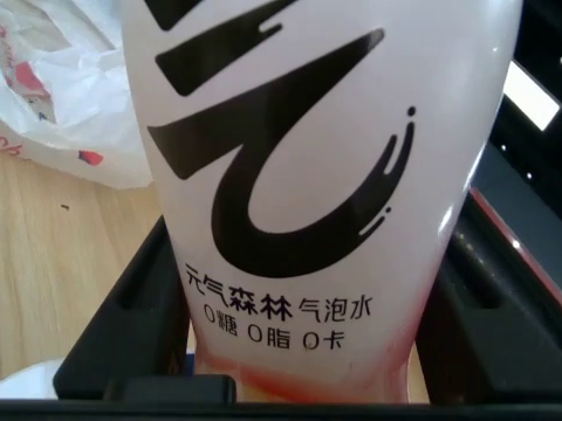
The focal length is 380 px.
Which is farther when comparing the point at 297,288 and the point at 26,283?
the point at 26,283

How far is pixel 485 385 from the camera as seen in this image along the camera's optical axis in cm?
6.6

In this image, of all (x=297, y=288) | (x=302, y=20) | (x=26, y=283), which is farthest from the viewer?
(x=26, y=283)

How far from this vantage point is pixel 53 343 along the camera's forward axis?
19.7 centimetres

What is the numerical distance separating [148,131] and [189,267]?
1.10 inches

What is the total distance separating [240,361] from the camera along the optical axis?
3.23 inches

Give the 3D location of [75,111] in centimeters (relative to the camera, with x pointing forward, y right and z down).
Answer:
(22.5, -12.3, -5.9)

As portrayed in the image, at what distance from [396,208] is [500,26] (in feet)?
0.095

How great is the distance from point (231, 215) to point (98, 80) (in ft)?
0.783

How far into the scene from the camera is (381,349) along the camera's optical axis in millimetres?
81

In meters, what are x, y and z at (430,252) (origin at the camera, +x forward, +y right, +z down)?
(0.073, 0.028, 0.008)

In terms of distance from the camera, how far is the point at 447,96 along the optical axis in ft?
0.180

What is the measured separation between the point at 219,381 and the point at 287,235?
26 mm

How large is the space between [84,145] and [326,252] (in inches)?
7.67

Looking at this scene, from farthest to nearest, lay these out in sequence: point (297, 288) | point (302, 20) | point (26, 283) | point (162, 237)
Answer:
point (26, 283) > point (162, 237) > point (297, 288) > point (302, 20)

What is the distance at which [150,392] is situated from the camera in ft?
0.197

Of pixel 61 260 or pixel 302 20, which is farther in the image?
pixel 61 260

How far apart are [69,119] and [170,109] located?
0.644ft

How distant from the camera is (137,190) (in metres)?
0.393

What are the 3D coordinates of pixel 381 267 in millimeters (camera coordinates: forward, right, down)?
(69, 18, 10)

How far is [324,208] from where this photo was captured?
0.200ft

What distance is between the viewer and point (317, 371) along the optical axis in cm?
8.0

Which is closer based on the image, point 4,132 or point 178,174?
point 178,174
